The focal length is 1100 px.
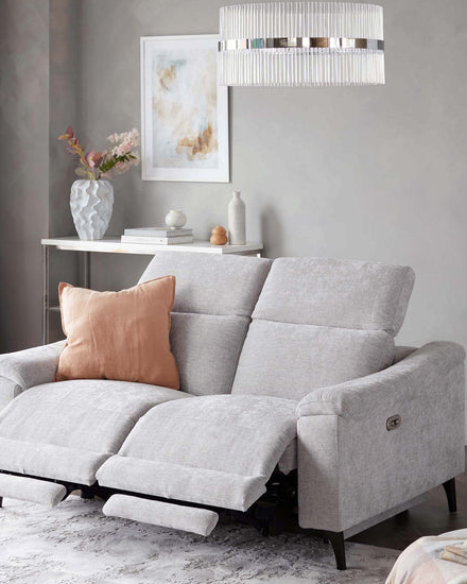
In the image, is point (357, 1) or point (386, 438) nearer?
point (386, 438)

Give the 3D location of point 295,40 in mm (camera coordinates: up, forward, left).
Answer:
(853, 3743, -211)

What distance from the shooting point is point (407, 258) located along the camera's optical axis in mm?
5589

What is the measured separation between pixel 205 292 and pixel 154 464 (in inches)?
41.7

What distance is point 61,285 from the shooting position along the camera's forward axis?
16.2 ft

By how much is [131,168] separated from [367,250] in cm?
156

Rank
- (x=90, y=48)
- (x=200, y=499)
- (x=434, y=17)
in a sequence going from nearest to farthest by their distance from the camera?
1. (x=200, y=499)
2. (x=434, y=17)
3. (x=90, y=48)

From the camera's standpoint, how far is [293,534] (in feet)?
13.4

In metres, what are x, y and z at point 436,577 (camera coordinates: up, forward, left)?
(-0.70, 2.73, -0.50)

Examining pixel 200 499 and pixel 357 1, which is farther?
pixel 357 1

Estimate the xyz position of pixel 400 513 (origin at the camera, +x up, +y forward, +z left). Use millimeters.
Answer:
(-881, 4396, -665)

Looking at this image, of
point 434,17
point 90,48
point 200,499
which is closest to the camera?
point 200,499

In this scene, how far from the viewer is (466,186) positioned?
17.7ft

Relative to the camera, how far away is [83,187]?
608 cm

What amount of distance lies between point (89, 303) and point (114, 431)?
772 millimetres

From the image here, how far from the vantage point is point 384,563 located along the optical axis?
12.4ft

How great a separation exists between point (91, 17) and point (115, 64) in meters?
0.32

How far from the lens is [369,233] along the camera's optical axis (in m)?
5.67

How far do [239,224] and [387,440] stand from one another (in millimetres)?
2138

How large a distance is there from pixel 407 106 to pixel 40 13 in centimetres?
220

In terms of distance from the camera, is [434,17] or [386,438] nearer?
[386,438]

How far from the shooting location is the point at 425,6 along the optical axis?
541 centimetres

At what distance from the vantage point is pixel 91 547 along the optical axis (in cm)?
393
